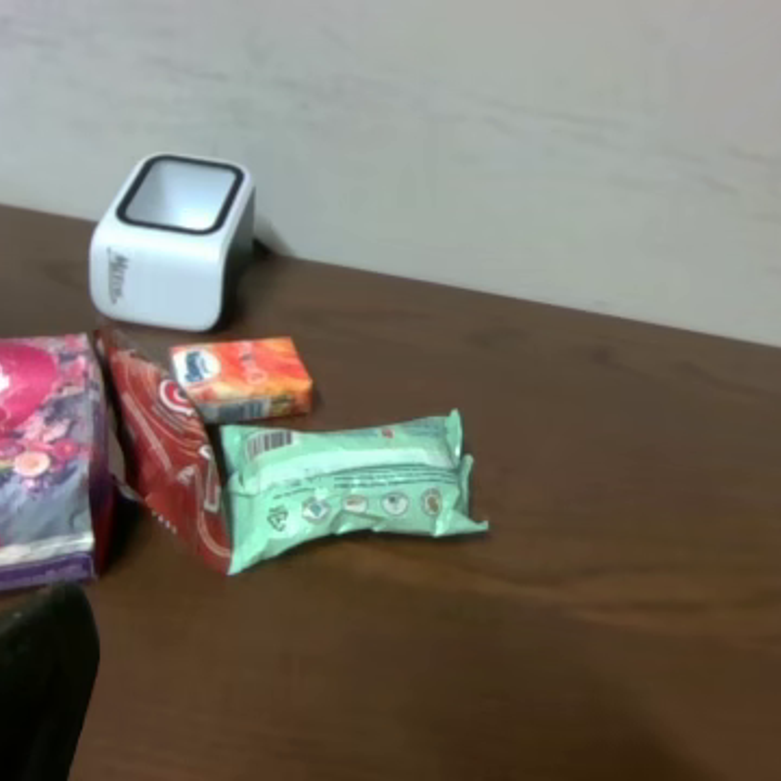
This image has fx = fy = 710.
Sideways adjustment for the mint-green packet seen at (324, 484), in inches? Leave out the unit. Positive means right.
-2.1
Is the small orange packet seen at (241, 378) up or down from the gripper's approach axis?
down
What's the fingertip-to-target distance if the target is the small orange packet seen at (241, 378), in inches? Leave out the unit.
12.6
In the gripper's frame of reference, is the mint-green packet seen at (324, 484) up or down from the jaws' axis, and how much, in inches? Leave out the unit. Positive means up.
-4.0
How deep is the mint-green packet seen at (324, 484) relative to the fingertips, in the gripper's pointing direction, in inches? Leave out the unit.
7.9
